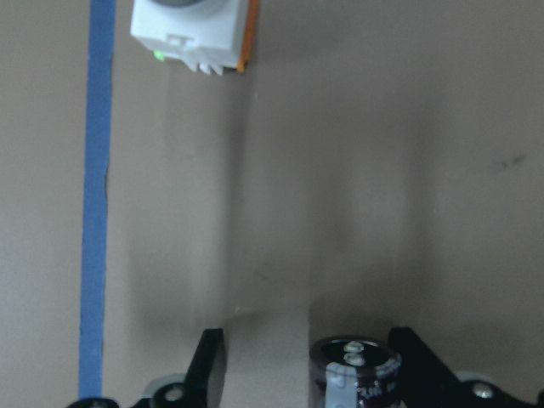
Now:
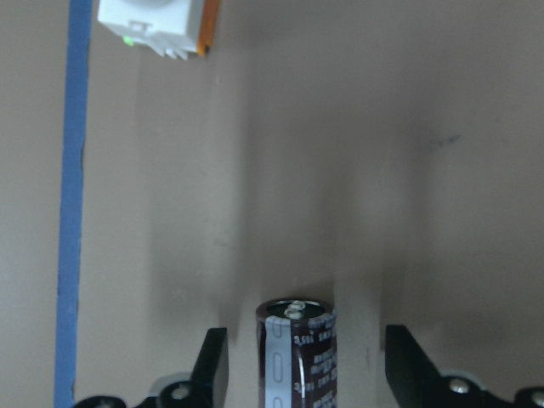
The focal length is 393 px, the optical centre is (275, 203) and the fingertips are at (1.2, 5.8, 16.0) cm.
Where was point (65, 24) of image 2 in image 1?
[85, 37]
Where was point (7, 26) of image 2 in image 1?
[20, 40]
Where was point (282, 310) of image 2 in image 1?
[341, 354]
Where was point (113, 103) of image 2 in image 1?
[140, 123]
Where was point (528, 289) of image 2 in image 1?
out of view
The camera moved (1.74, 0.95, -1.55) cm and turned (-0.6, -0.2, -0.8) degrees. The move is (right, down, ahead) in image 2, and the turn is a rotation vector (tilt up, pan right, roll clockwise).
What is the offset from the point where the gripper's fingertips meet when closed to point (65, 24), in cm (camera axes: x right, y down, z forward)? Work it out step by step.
Same point in image 1: (85, 37)
Lens distortion: small
Corrected for the turn = (85, 37) rotated by (0.6, 0.2, 0.8) degrees = (88, 30)
Disparity in x = 88 - 65 = 23 px
Pixels from centre = 88 - 275 = -187 px
Depth = (focal length * move right - pixels from centre * move ahead) / disparity = (393 * 1.74 - (-187) * (-1.55)) / 23 = (683.82 - 289.85) / 23 = 393.97 / 23 = 17.1 cm
Right of the camera = (x - centre x) * depth / focal length = (65 - 275) * 17.1 / 393 = -9.1 cm
Down from the camera = (y - centre y) * depth / focal length = (24 - 203) * 17.1 / 393 = -7.8 cm
Offset = (right, down, depth) - fingertips = (-9.1, -7.8, 17.1) - (1.2, 5.8, 16.0) = (-10.3, -13.6, 1.1) cm
Is that point where the fingertips would close? no
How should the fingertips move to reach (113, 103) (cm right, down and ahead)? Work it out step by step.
Same point in image 1: (140, 123)
Lens distortion: small
Corrected for the turn = (140, 123) rotated by (0.6, 0.2, 0.8) degrees = (142, 117)
Disparity in x = 142 - 113 = 29 px
Pixels from centre = 142 - 275 = -133 px
Depth = (focal length * move right - pixels from centre * move ahead) / disparity = (393 * 1.74 - (-133) * (-1.55)) / 29 = (683.82 - 206.15) / 29 = 477.67 / 29 = 16.5 cm
Right of the camera = (x - centre x) * depth / focal length = (113 - 275) * 16.5 / 393 = -6.8 cm
Down from the camera = (y - centre y) * depth / focal length = (103 - 203) * 16.5 / 393 = -4.2 cm
Offset = (right, down, depth) - fingertips = (-6.8, -4.2, 16.5) - (1.2, 5.8, 16.0) = (-8.0, -10.0, 0.5) cm
Is that point where the fingertips would close? no
